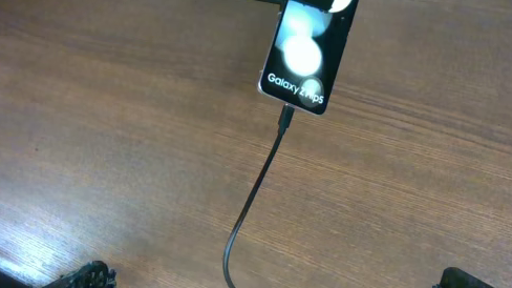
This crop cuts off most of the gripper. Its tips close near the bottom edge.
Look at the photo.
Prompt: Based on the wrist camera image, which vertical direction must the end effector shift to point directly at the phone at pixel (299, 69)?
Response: Up

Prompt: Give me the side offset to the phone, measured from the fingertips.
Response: Right 1.8cm

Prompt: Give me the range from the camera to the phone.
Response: About 30.5cm

